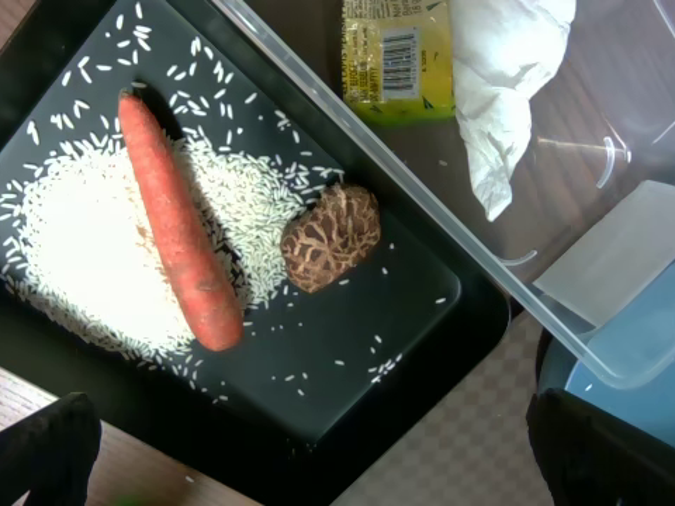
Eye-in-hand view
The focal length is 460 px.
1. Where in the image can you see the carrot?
(179, 224)
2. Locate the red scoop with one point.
No red scoop in view, so I can't say.
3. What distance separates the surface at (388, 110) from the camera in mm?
227mm
